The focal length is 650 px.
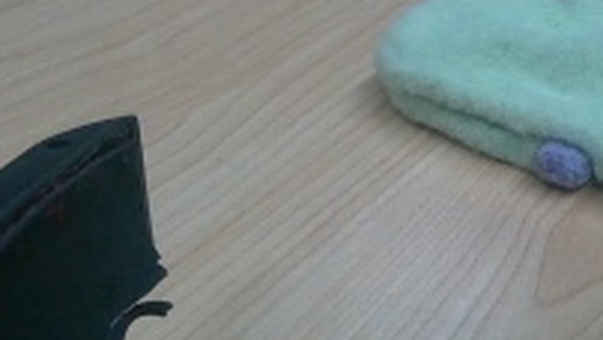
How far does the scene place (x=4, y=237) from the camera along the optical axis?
68 millimetres

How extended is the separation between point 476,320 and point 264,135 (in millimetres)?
94

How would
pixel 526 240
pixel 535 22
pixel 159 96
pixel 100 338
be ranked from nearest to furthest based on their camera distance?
pixel 100 338 < pixel 526 240 < pixel 535 22 < pixel 159 96

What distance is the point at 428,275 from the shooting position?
15.9cm

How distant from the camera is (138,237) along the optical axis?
0.297 ft

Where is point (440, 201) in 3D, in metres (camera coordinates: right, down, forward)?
(0.039, 0.009, 0.177)

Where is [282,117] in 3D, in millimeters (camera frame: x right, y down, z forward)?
(-6, -17, 217)

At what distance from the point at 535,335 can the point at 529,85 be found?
7.3 centimetres

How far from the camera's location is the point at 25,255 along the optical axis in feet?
0.230

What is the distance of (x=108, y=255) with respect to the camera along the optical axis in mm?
84

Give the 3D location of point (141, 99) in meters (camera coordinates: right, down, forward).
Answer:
(-0.055, -0.025, 0.236)

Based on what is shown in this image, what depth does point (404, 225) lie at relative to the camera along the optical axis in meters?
0.173

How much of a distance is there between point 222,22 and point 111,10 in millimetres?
54

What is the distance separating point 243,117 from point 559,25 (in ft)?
0.355

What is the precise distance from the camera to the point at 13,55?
0.901ft

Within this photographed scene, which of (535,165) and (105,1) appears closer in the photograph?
(535,165)

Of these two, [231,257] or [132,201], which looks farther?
[231,257]

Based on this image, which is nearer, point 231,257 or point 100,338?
point 100,338

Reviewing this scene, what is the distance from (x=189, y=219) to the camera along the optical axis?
18.7 centimetres

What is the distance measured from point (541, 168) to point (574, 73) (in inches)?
1.25

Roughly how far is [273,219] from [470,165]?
2.31 inches

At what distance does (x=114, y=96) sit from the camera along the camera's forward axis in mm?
240

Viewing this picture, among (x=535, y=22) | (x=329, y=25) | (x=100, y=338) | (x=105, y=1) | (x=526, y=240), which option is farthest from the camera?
(x=105, y=1)
